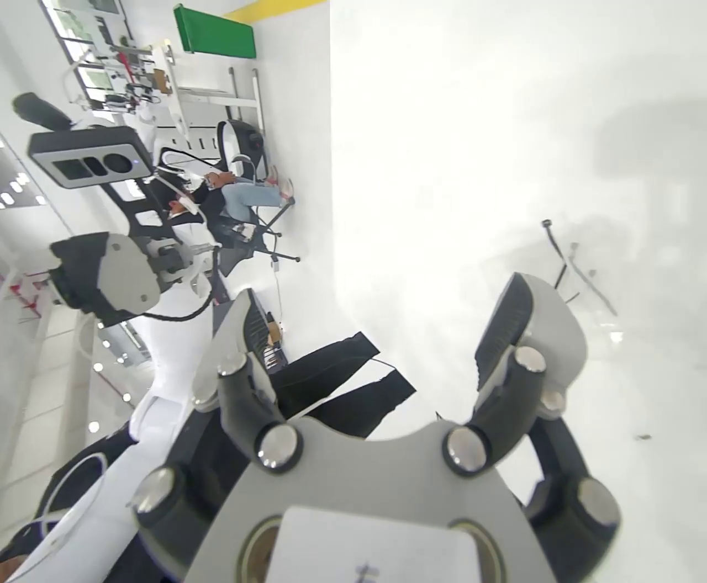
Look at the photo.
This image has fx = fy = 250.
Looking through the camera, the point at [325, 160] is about one hundred sixty-nine centimetres away.
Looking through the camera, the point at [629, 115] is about fifteen centimetres away.
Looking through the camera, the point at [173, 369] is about thirty-eight centimetres away.
